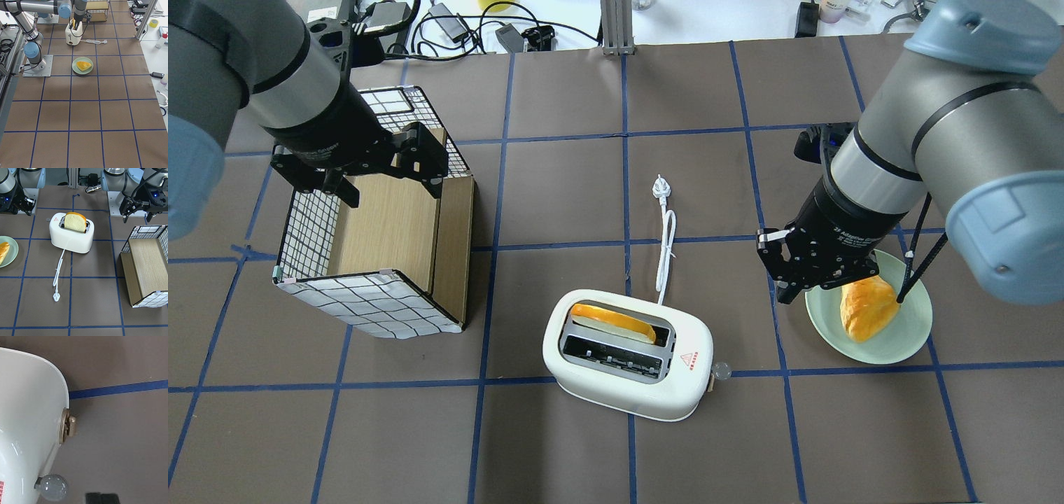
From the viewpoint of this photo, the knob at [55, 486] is 29 centimetres away.
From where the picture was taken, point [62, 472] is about 46 centimetres away.
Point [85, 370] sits 39 centimetres from the camera.
